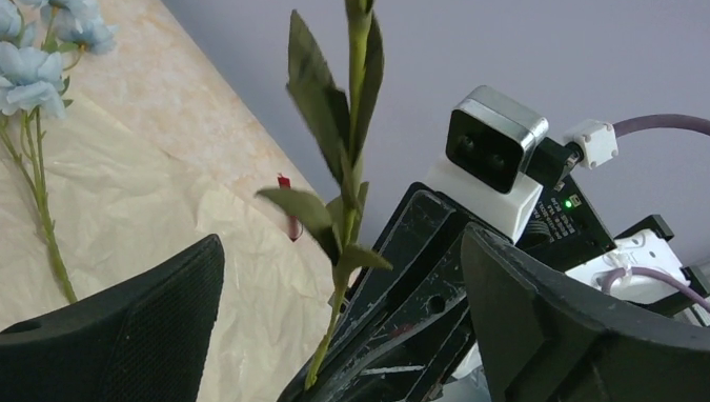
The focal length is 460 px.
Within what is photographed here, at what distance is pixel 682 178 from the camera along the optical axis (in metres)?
0.72

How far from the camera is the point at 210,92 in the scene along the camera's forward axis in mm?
738

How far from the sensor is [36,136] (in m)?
0.46

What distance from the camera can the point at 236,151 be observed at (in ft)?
2.34

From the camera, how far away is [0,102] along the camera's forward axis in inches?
15.67

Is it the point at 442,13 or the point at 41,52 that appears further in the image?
the point at 442,13

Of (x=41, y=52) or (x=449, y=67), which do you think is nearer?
(x=41, y=52)

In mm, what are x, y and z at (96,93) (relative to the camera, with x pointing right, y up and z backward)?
(-322, 134, -552)

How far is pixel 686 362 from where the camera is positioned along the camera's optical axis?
0.05 meters

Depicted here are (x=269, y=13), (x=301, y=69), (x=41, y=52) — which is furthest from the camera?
(x=269, y=13)

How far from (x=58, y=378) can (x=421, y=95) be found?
75.6 cm

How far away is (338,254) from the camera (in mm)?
132

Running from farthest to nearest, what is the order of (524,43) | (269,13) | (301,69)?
(269,13), (524,43), (301,69)

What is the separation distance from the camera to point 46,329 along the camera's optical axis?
7.1cm

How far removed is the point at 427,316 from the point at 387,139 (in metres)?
0.64

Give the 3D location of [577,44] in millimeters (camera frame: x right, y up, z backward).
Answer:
(337, 236, -677)

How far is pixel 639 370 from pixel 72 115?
585mm

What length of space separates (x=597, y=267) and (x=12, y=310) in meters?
0.49

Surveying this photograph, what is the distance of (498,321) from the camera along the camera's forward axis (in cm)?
12.0

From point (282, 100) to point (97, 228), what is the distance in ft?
1.51

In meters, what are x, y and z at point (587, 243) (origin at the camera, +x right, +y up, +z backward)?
(0.140, -0.025, -0.275)

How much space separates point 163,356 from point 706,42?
2.613 ft

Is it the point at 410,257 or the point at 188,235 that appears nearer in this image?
the point at 410,257
